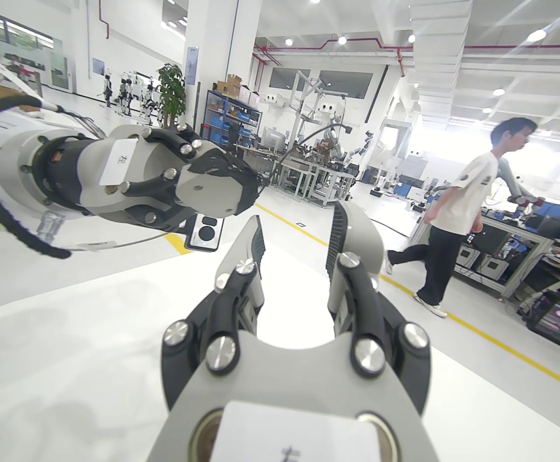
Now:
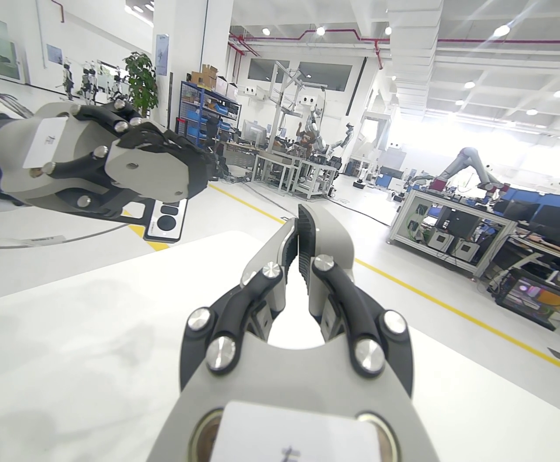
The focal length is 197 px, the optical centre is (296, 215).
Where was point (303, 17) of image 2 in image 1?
[325, 27]
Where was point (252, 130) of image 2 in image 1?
[271, 136]
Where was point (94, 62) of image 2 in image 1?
[131, 73]
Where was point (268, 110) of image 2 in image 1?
[287, 117]
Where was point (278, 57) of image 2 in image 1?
[299, 66]
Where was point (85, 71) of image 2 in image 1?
[123, 81]
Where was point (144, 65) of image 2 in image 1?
[175, 76]
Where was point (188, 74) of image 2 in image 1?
[214, 83]
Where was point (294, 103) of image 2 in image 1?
[313, 110]
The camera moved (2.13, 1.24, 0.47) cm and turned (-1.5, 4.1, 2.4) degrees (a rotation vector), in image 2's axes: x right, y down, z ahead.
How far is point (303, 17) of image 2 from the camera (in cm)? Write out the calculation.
Match in image 1: (325, 27)
Lens distortion: small
Without the rotation = (325, 27) rotated by (1.5, -4.1, -2.4) degrees = (303, 17)
Shift in x = 303 - 303 = 0 px, too small to triangulate
Estimated depth: about 479.6 cm
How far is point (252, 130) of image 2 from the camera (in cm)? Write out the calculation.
Match in image 1: (271, 136)
Lens distortion: small
Without the rotation = (271, 136) rotated by (1.5, -4.1, -2.4) degrees = (253, 130)
Shift in x = 253 - 252 = 1 px, too small to triangulate
Estimated depth: about 411.2 cm
